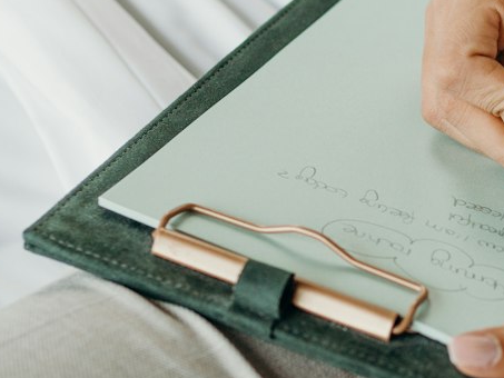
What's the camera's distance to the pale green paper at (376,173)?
Relative to the camera, the pale green paper at (376,173) sits at a depth of 65.3 centimeters.

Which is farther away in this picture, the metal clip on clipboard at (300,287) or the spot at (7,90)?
Comparing the spot at (7,90) and the metal clip on clipboard at (300,287), the more distant object is the spot at (7,90).

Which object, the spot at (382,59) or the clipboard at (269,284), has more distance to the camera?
Of the spot at (382,59) and the clipboard at (269,284), the more remote from the camera is the spot at (382,59).

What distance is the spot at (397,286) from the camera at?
Seen from the camera, the spot at (397,286) lies at a depth of 60.6 centimeters.

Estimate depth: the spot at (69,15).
From where the picture was taken, the spot at (69,15) is about 73.3 centimeters away.

